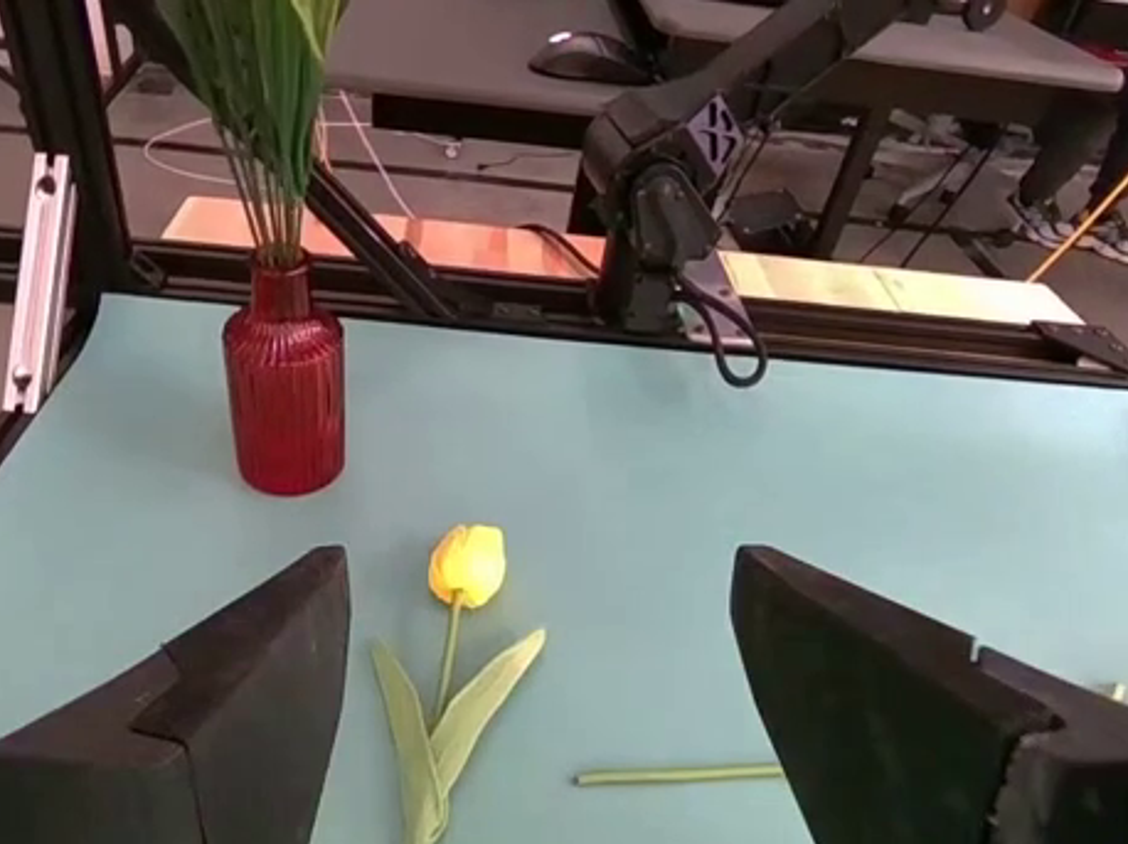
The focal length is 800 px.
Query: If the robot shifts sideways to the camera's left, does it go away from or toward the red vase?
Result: toward
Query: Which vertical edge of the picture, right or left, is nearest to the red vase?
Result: left
